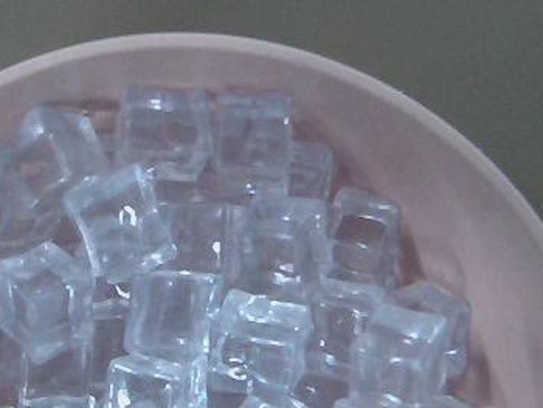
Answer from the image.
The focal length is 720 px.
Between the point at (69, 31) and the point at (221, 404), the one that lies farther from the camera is the point at (69, 31).
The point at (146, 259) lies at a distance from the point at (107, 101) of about 4.5 centimeters.
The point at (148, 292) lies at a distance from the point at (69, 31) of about 11.1 centimeters.
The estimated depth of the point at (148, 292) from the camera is 19.9 centimeters.
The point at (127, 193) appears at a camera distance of 19.4 centimeters.
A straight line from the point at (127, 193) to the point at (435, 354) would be 9.2 centimeters long.
